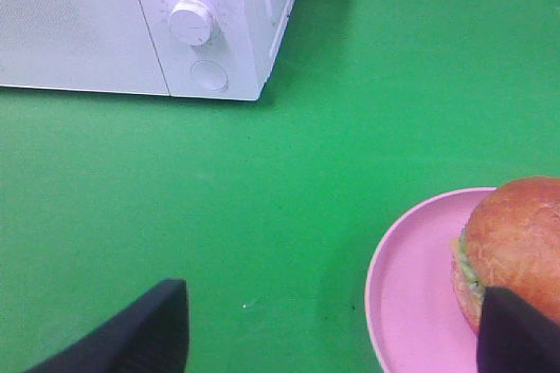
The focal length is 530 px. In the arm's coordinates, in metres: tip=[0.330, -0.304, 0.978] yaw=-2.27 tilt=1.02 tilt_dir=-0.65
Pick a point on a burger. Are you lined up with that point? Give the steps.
Burger: at (544, 248)
Where the gripper would land if lowered vertically: below the picture
Gap right in the picture ≈ 0.102 m
Gap up in the picture ≈ 0.095 m
Picture right, in the arm's axes = (cos(yaw), sin(yaw)) = (cos(-2.27), sin(-2.27)) = (-0.644, -0.765)
Picture up, in the arm's axes = (-sin(yaw), cos(yaw)) = (0.765, -0.644)
Move = gap right · picture right + gap up · picture up = 0.102 · (-0.644, -0.765) + 0.095 · (0.765, -0.644) = (0.007, -0.139) m
Goal = tip + move = (0.330, -0.304) + (0.007, -0.139) = (0.337, -0.443) m
Length of the move = √(0.007² + (-0.139)²) = 0.139 m
Lined up (within 0.02 m)? 0.139 ≥ 0.02, so no
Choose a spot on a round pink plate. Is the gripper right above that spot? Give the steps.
Round pink plate: at (417, 308)
Where the gripper would land if lowered vertically: below the picture
Gap right in the picture ≈ 0.043 m
Gap up in the picture ≈ 0.109 m
Picture right, in the arm's axes = (cos(yaw), sin(yaw)) = (cos(-2.27), sin(-2.27)) = (-0.644, -0.765)
Picture up, in the arm's axes = (-sin(yaw), cos(yaw)) = (0.765, -0.644)
Move = gap right · picture right + gap up · picture up = 0.043 · (-0.644, -0.765) + 0.109 · (0.765, -0.644) = (0.056, -0.103) m
Goal = tip + move = (0.330, -0.304) + (0.056, -0.103) = (0.386, -0.407) m
Length of the move = √(0.056² + (-0.103)²) = 0.117 m
Lined up (within 0.02 m)? 0.117 ≥ 0.02, so no
